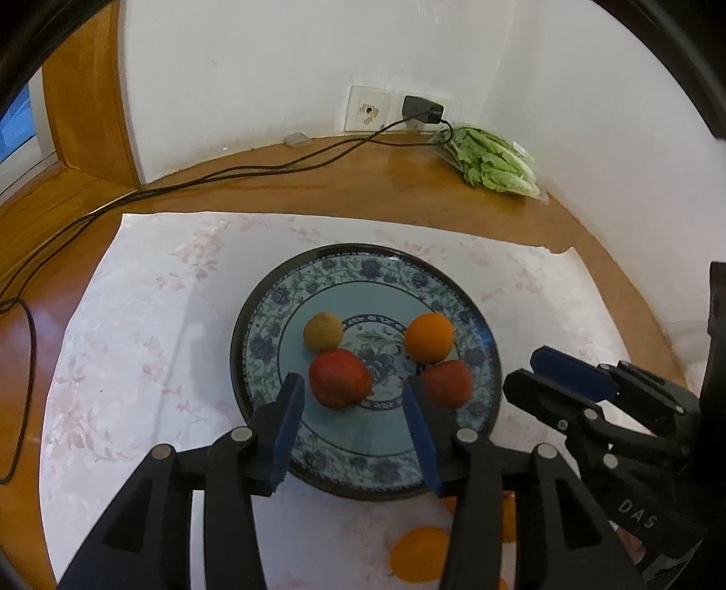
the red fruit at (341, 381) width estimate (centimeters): 3.0
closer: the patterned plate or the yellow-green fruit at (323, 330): patterned plate
